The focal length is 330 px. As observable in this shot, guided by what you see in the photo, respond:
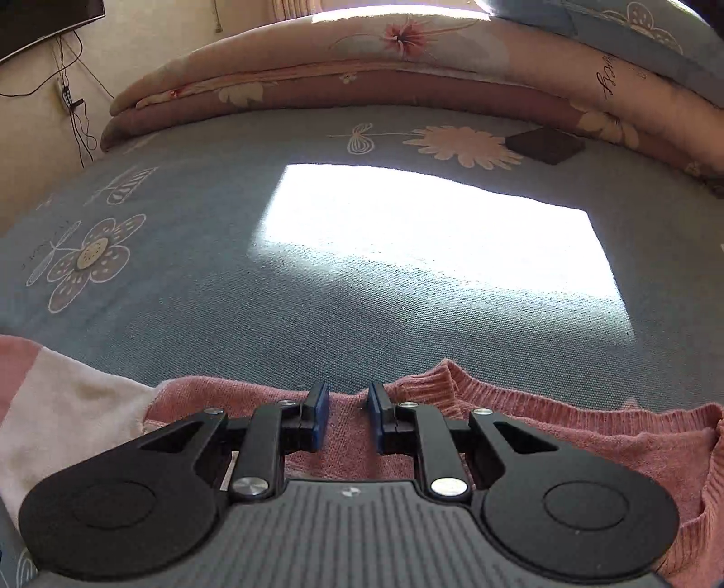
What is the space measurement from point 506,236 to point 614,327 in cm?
10.9

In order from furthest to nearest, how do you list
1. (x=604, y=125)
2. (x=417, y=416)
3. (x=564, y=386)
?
(x=604, y=125) → (x=564, y=386) → (x=417, y=416)

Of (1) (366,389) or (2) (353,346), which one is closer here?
(1) (366,389)

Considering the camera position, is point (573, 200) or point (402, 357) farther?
point (573, 200)

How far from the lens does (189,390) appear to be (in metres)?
0.16

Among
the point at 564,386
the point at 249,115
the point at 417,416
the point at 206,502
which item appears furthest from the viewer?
the point at 249,115

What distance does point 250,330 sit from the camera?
0.20 m

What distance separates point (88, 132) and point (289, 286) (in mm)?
1669

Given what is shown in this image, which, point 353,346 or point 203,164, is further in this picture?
point 203,164

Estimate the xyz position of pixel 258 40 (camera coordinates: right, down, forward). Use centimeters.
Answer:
(-19.3, -56.9, 52.1)

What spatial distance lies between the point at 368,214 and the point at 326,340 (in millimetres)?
129

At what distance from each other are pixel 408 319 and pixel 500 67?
1.541ft

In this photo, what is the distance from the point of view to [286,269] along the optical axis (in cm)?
23.7

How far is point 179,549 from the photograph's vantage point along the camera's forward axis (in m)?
0.04

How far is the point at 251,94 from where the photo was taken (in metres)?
0.60

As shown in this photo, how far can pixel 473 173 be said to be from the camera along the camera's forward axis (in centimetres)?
31.2

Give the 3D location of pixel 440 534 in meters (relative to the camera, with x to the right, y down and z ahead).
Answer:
(0.015, 0.036, 0.045)

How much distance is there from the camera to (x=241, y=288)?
0.23 meters

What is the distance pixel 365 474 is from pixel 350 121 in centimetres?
49.8

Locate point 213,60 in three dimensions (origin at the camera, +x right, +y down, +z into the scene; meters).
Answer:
(-0.321, -0.588, 0.583)

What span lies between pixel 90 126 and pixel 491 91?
1664mm

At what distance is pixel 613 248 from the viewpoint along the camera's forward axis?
0.712 ft

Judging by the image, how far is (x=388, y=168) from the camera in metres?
0.33
